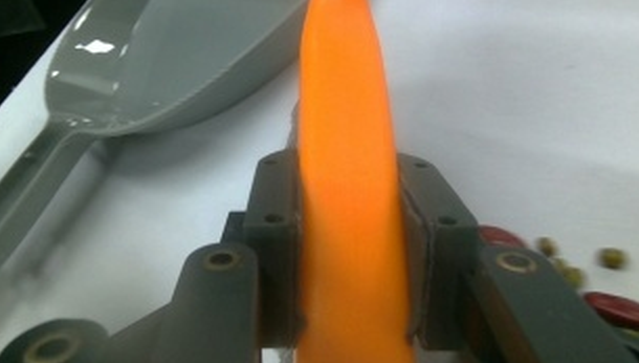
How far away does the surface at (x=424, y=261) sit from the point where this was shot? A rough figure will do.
~8 cm.
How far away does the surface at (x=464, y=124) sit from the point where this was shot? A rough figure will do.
~15 cm.
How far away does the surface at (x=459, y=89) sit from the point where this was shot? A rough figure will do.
~16 cm.
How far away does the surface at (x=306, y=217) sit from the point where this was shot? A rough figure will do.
~9 cm.
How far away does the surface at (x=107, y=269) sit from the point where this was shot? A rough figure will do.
~20 cm.
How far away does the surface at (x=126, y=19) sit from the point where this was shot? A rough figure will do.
~29 cm.
